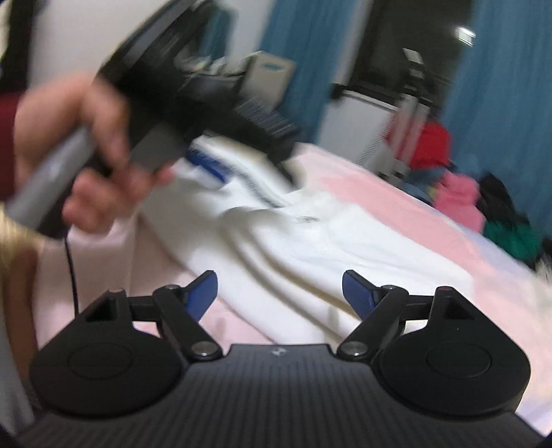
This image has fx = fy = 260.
1. Is pixel 254,32 nearer to the point the photo was taken from than pixel 490,109?
A) No B) Yes
A
2. Is pixel 447,47 nearer to the point the photo was taken from than pixel 298,52?
A) Yes B) No
A
3. Is pixel 331,114 nearer to the point the photo was taken from than pixel 468,117?
A) No B) Yes
A
4. Work out how far pixel 363,69 is from the camera's viewpoint.
A) 1.67 metres B) 4.68 metres C) 3.32 metres D) 2.35 metres
A
5. Distance from pixel 447,47 to pixel 298,52?
A) 3.70 metres B) 6.64 metres C) 2.06 metres D) 1.15 metres
D
6. How much distance lies between pixel 363,69 and pixel 468,117, point to point?
A) 0.09 metres B) 0.19 metres C) 0.41 metres D) 0.88 metres
D
